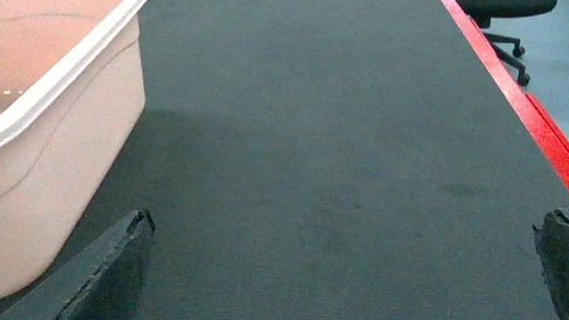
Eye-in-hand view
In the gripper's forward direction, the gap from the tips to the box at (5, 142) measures 14 cm.
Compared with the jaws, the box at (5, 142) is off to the left.
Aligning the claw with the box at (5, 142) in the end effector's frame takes 17 cm to the left and 7 cm down.
